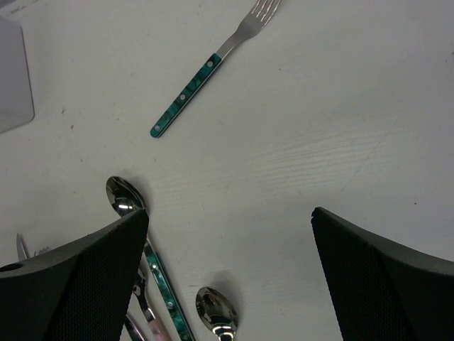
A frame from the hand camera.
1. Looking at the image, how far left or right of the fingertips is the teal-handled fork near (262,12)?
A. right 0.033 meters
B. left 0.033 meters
A.
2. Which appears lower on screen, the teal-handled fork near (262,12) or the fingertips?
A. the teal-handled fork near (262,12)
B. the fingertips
B.
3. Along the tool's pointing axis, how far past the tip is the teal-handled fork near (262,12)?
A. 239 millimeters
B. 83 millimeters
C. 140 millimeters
A.
